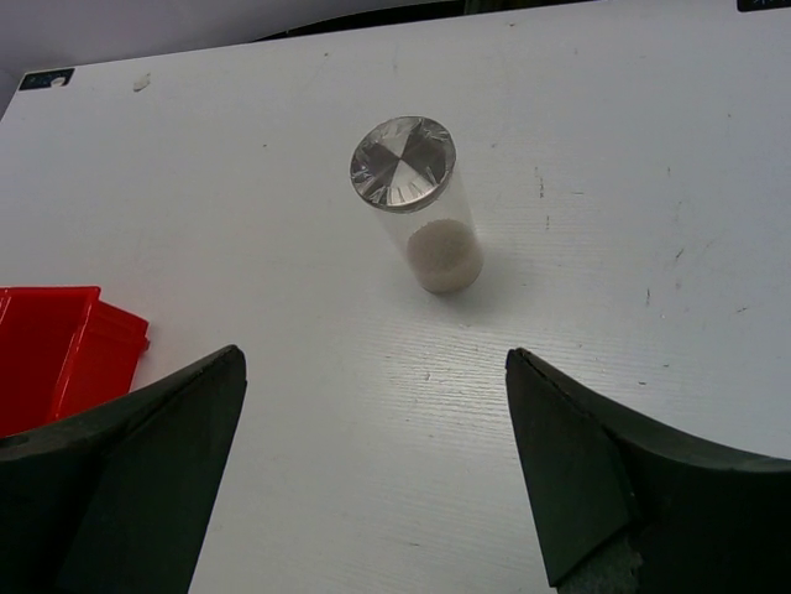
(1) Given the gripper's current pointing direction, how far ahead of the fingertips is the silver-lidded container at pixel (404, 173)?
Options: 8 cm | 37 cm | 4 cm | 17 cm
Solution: 17 cm
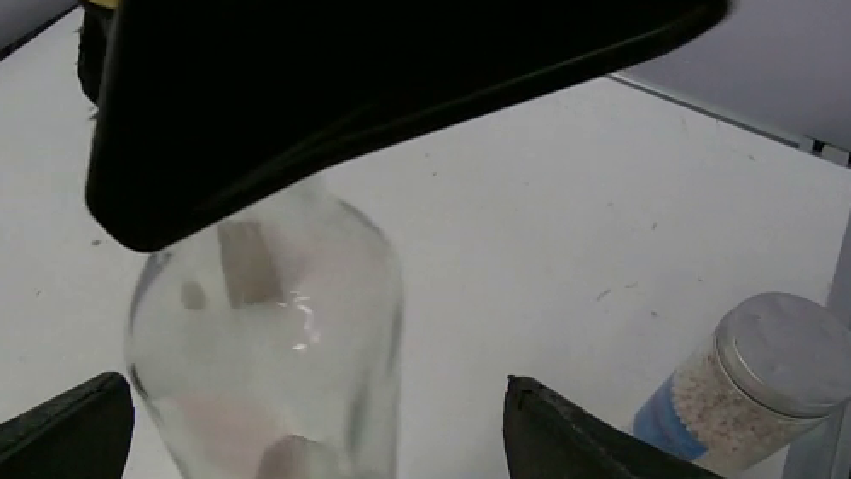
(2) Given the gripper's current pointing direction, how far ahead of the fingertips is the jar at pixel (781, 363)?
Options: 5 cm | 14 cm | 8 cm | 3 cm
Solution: 8 cm
